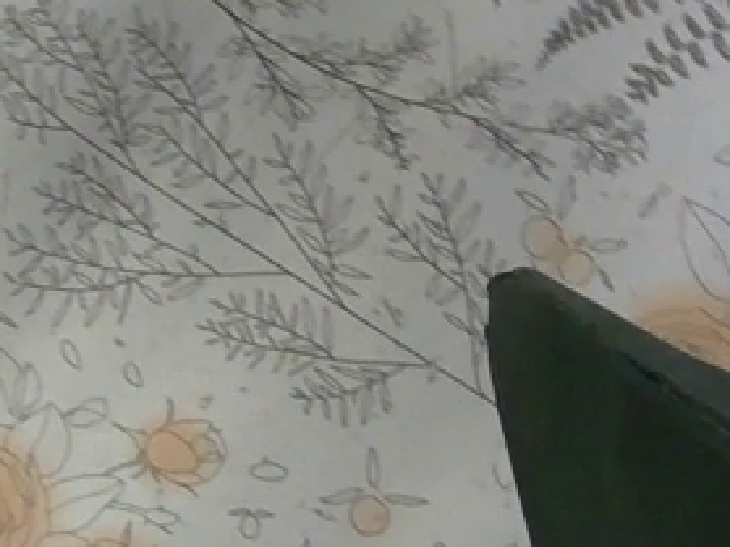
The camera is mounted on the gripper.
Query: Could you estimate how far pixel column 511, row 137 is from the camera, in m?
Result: I'd estimate 0.271 m.
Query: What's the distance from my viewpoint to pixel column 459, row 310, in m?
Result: It's roughly 0.275 m from the lens.
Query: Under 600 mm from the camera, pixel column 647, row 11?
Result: yes
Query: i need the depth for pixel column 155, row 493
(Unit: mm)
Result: The camera is 275 mm from pixel column 155, row 493.
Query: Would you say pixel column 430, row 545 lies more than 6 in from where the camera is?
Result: yes
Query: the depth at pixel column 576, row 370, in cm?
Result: Roughly 12.4 cm.
